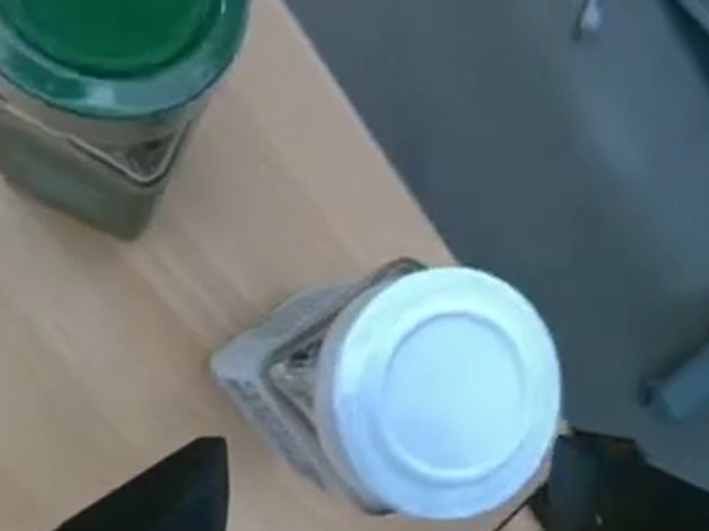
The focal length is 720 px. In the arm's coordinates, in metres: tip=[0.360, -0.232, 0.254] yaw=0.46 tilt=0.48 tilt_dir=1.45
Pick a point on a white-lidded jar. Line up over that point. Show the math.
White-lidded jar: pixel (450, 388)
Going straight down, the gripper lands at: (364, 464)
Error right in the image ≈ 0.016 m
Error up in the image ≈ 0.013 m
Image right, in the arm's axes = (cos(yaw), sin(yaw)) = (cos(0.46), sin(0.46)) = (0.896, 0.444)
Image up, in the arm's axes = (-sin(yaw), cos(yaw)) = (-0.444, 0.896)
Move = error right × image right + error up × image up = 0.016 × (0.896, 0.444) + 0.013 × (-0.444, 0.896) = (0.009, 0.019) m
Target = tip + move = (0.360, -0.232) + (0.009, 0.019) = (0.369, -0.213) m
Length of the move = √(0.009² + 0.019²) = 0.021 m
Lined up to begin with (within 0.02 m)? 0.021 ≥ 0.02, so no
